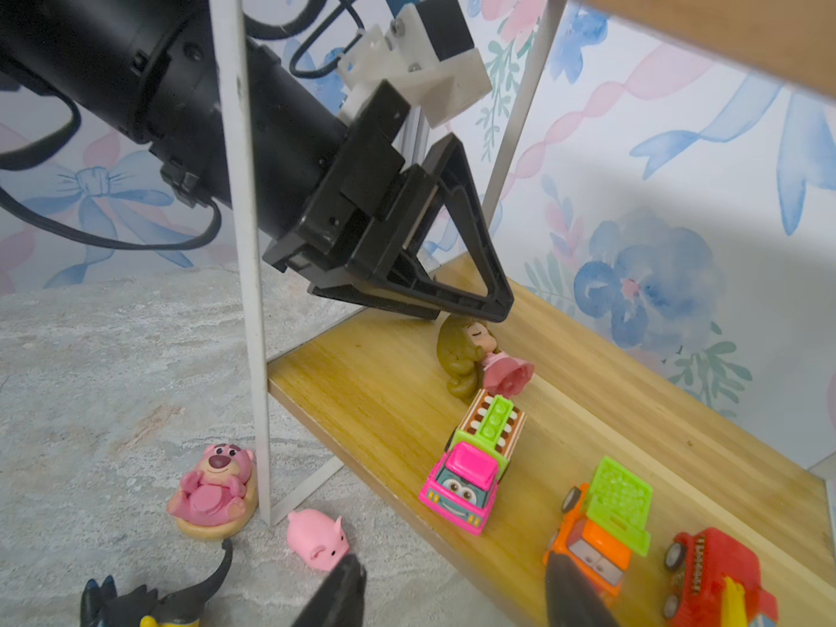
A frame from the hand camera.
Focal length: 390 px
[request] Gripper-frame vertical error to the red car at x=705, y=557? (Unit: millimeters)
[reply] The up/down offset of the red car at x=705, y=557 from the tool axis, in the gripper's frame, is 60mm down.
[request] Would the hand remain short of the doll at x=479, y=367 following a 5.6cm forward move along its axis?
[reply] yes
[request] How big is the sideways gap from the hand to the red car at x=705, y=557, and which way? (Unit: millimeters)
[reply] About 107mm to the right, I think.
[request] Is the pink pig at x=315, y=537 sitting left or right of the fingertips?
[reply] The answer is left.
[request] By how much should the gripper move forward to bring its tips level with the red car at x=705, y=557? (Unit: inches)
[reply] That'd be 2in.
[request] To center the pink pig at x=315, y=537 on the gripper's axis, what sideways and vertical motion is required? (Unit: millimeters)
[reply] Move the gripper 96mm to the left and 149mm down.
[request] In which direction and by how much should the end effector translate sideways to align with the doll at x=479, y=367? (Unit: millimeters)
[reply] Estimate: 16mm to the right.
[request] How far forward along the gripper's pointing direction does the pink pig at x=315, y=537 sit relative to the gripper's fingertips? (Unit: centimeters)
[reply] I'd say 13cm.
